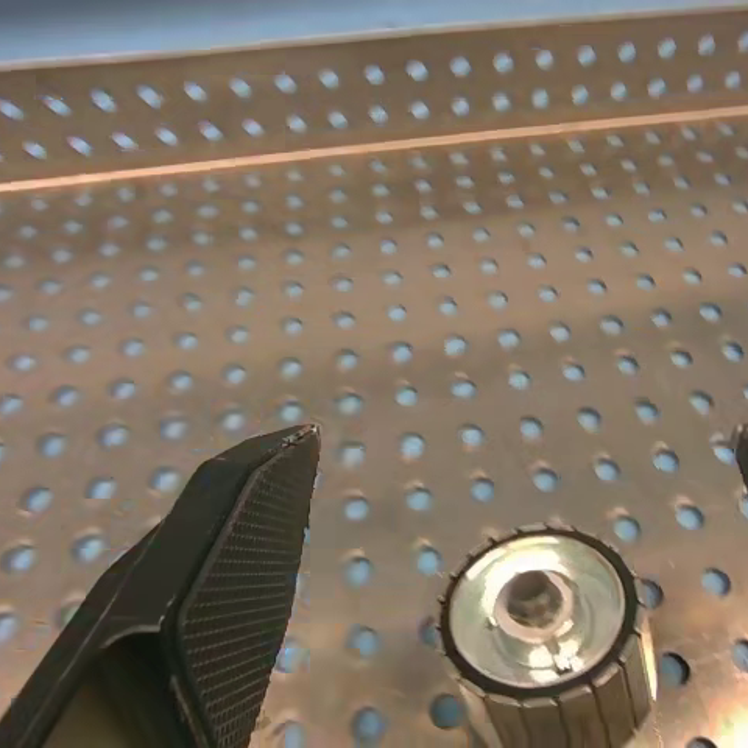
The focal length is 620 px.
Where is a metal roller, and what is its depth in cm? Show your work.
Position in the image: (544, 630)
Edges: (441, 635), (649, 635)
Apparent size = 649 - 441 = 208 px
Actual size ~ 3.8 cm
Distance = focal length * actual size / apparent size = 620 * 3.8 / 208 = 11.3 cm
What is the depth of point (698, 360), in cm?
18.5
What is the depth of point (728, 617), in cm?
13.9
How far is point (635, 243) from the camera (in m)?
0.216
